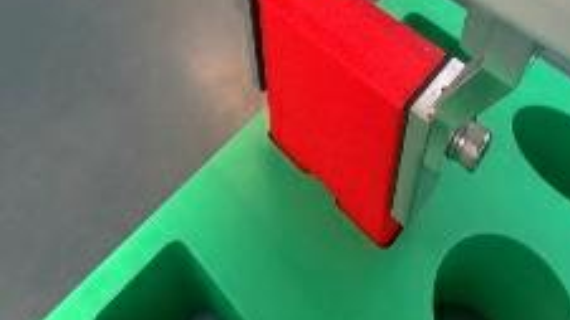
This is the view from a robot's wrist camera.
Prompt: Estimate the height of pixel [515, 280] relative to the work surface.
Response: 0.035 meters

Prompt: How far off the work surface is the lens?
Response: 0.177 meters

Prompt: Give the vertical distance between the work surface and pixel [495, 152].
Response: 0.051 meters

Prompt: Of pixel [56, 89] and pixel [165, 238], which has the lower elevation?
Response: pixel [56, 89]

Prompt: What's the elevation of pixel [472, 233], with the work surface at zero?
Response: 0.051 meters

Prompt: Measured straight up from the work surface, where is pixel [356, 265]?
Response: 0.050 meters

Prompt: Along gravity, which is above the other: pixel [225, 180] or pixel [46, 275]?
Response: pixel [225, 180]

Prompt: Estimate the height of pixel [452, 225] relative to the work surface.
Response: 0.051 meters

